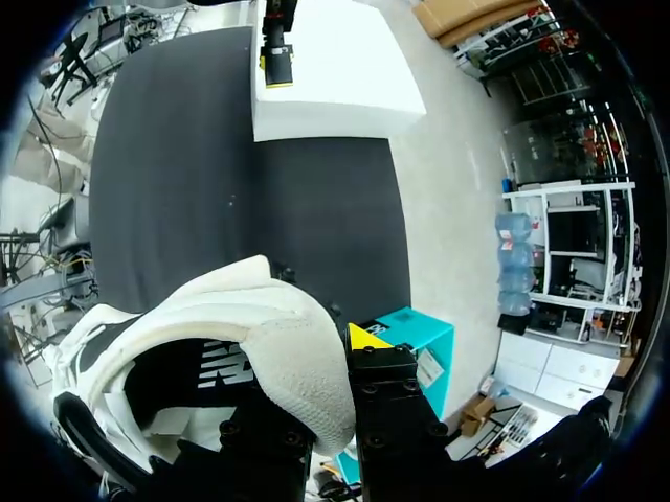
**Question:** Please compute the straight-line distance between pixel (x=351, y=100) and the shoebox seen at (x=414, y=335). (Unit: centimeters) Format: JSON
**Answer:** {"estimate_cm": 41.2}

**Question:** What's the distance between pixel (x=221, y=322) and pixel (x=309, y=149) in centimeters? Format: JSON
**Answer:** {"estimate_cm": 41.1}

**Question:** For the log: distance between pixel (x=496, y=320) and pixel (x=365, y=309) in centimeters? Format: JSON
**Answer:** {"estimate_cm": 253.0}

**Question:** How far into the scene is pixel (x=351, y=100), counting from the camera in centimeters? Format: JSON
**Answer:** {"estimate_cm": 28.6}

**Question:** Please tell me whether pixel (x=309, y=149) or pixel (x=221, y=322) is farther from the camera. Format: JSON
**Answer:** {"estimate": "pixel (x=309, y=149)"}

